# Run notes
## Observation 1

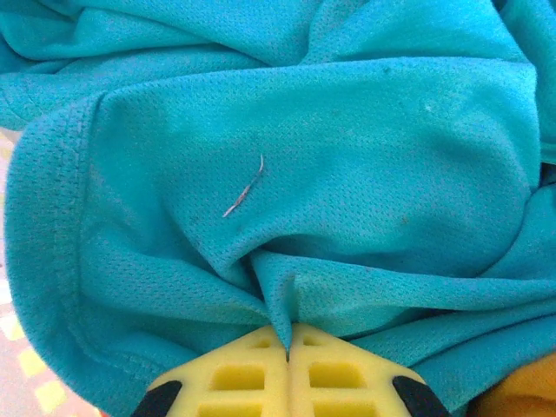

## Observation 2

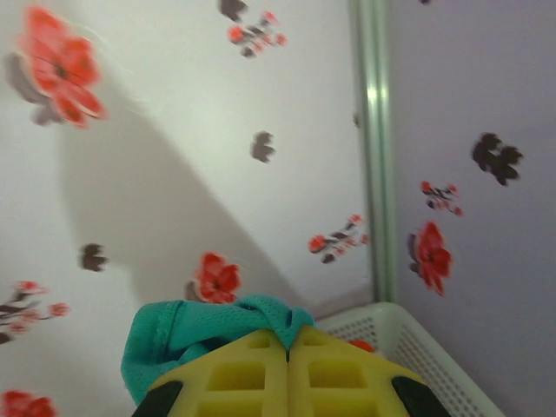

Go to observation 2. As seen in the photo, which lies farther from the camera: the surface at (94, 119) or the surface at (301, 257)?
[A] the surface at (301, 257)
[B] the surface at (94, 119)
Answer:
A
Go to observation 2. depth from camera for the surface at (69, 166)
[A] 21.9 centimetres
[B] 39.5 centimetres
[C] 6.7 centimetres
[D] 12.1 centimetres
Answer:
B
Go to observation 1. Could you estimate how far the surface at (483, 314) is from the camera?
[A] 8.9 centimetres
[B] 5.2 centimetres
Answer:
A
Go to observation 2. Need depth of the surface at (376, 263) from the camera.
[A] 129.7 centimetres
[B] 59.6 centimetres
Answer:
B
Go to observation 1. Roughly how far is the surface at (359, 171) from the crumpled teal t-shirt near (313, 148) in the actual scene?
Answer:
1.4 centimetres
